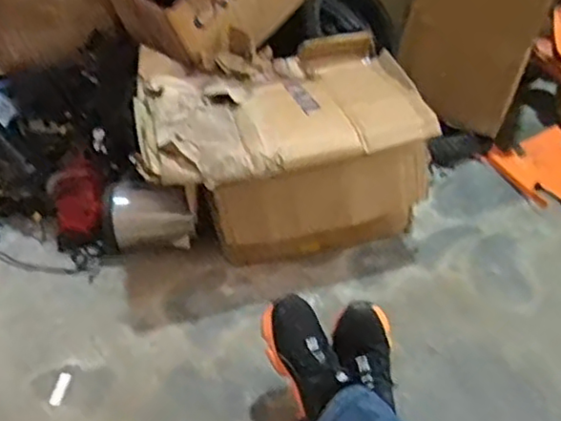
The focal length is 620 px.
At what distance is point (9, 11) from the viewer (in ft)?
5.823

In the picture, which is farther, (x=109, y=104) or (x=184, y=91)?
(x=109, y=104)

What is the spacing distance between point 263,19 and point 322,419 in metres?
0.927

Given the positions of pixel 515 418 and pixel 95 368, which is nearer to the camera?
pixel 515 418

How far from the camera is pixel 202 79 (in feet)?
4.451

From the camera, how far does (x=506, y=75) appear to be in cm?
152.7

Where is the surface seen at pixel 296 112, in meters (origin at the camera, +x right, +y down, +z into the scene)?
(0.032, -0.191, 1.261)

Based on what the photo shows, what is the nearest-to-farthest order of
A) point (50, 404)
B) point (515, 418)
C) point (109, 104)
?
point (515, 418) → point (50, 404) → point (109, 104)

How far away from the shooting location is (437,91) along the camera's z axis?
168.0 centimetres

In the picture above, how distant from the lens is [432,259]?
4.590ft

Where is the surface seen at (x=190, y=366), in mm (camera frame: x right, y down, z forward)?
(-178, 308, 1208)

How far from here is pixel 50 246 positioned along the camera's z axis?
1.537 metres

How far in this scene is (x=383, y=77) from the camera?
54.19 inches

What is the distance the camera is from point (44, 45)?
1.799 metres

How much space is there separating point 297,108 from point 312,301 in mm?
423

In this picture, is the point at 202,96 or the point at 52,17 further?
the point at 52,17

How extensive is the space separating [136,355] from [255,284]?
305 mm

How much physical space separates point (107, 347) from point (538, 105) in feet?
4.470

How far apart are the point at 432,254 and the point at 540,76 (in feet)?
2.393

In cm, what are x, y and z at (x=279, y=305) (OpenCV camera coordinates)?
(-0.2, 16.2, 104.1)

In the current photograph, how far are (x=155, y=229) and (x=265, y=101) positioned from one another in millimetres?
397

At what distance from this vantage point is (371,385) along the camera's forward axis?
0.991 m

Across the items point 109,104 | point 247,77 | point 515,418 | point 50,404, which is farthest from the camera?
point 109,104
